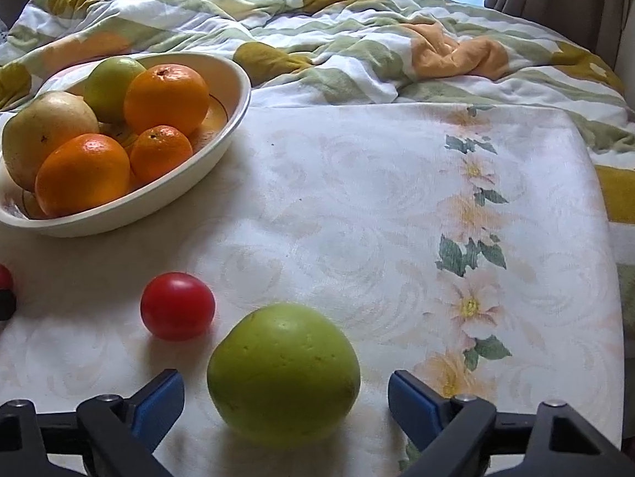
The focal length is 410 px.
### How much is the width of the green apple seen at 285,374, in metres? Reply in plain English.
Around 0.042 meters across.

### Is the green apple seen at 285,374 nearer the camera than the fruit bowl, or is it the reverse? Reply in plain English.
The green apple is in front.

